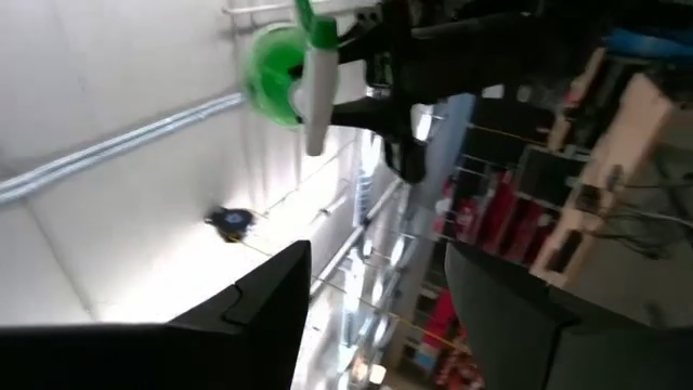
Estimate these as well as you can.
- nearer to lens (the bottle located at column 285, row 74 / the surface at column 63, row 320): The bottle located at column 285, row 74
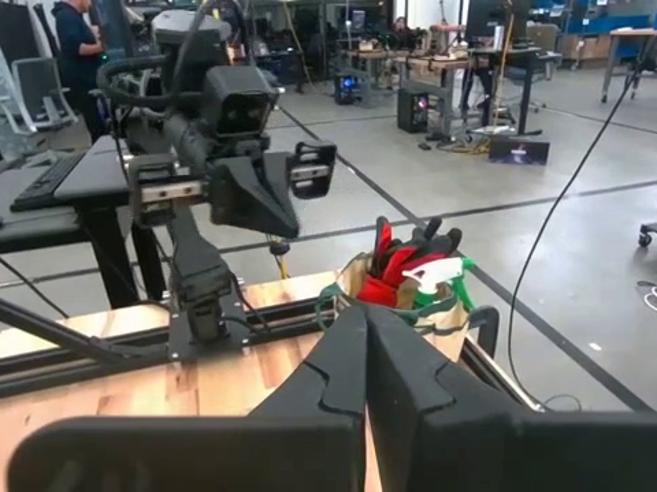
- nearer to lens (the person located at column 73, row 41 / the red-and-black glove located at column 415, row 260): The red-and-black glove
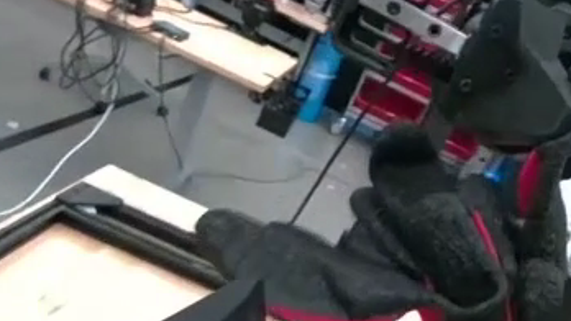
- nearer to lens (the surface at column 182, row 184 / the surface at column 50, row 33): The surface at column 182, row 184
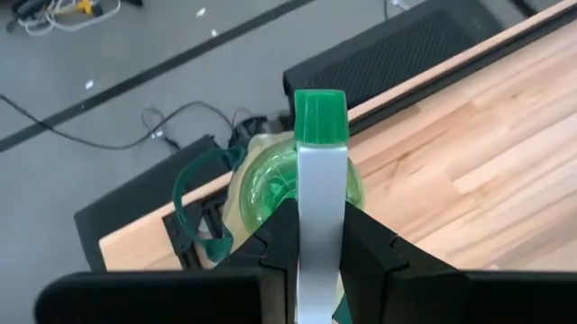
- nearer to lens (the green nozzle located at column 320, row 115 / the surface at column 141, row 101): The green nozzle located at column 320, row 115
